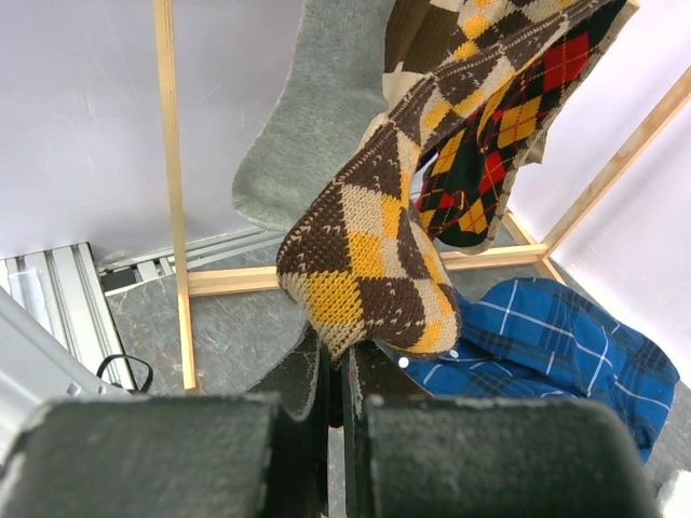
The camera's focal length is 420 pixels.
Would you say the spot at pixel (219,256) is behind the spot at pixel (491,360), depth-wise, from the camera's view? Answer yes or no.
Yes.
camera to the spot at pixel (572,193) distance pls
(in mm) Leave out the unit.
747
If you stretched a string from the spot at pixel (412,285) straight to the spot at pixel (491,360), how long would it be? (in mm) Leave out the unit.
454
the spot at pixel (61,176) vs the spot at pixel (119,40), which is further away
spot at pixel (61,176)
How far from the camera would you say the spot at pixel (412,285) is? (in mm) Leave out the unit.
114
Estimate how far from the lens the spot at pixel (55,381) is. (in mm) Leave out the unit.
225
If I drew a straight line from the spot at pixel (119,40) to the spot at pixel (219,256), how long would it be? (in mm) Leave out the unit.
290
